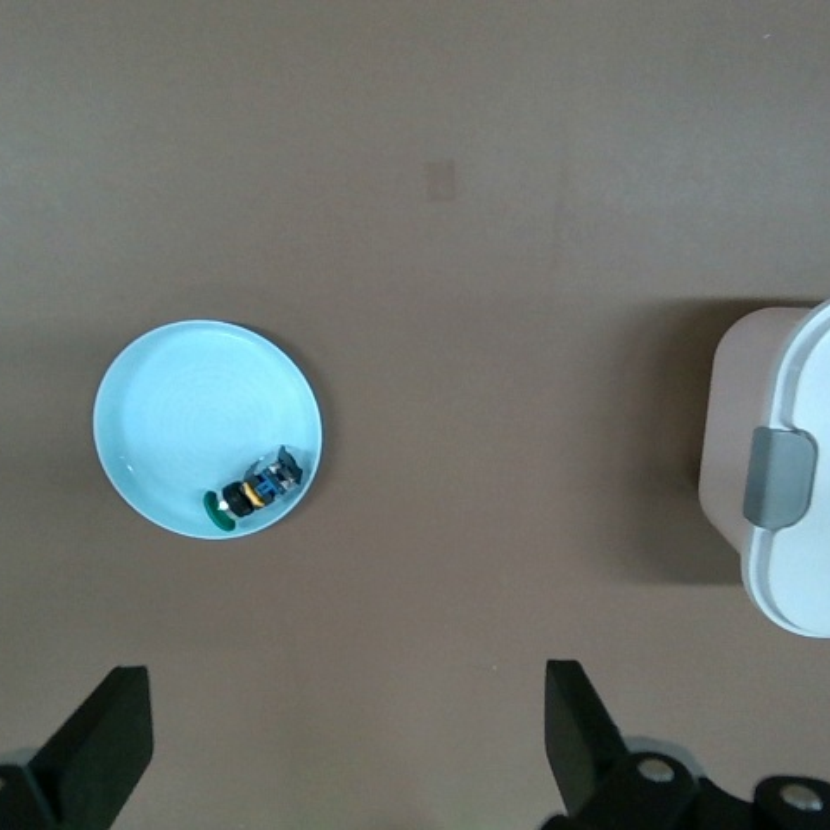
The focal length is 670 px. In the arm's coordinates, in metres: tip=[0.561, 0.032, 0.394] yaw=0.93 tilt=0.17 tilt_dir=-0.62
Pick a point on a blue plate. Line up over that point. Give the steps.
Blue plate: pixel (203, 398)
Where the gripper would land: (379, 371)
Gap right in the picture ≈ -0.146 m
Gap up in the picture ≈ -0.018 m
Picture right, in the arm's axes = (cos(yaw), sin(yaw)) = (cos(0.93), sin(0.93)) = (0.598, 0.802)
Picture up, in the arm's axes = (-sin(yaw), cos(yaw)) = (-0.802, 0.598)
Move = gap right · picture right + gap up · picture up = -0.146 · (0.598, 0.802) + (-0.018) · (-0.802, 0.598) = (-0.073, -0.128) m
Goal = tip + move = (0.561, 0.032) + (-0.073, -0.128) = (0.488, -0.096) m
Distance to move = √((-0.073)² + (-0.128)²) = 0.147 m
Lined up to begin with (within 0.02 m)? 0.147 ≥ 0.02, so no
